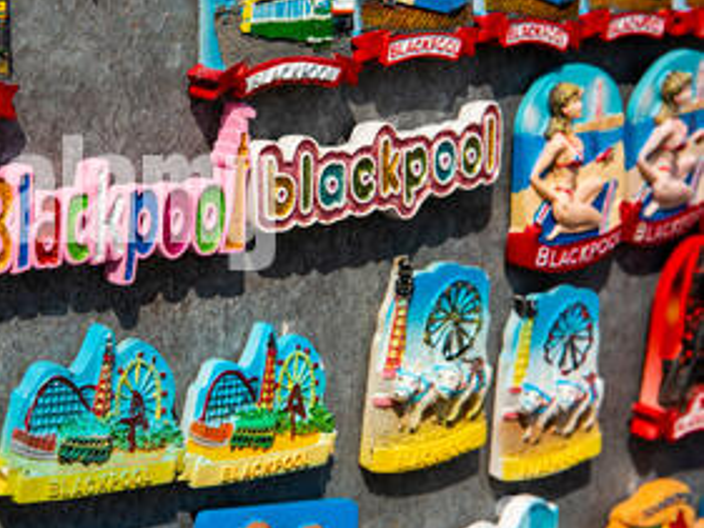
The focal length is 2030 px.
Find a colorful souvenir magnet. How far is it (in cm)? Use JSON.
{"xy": [372, 168], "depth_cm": 64.1}
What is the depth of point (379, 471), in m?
0.666
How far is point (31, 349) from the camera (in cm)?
59.4
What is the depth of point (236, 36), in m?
0.607
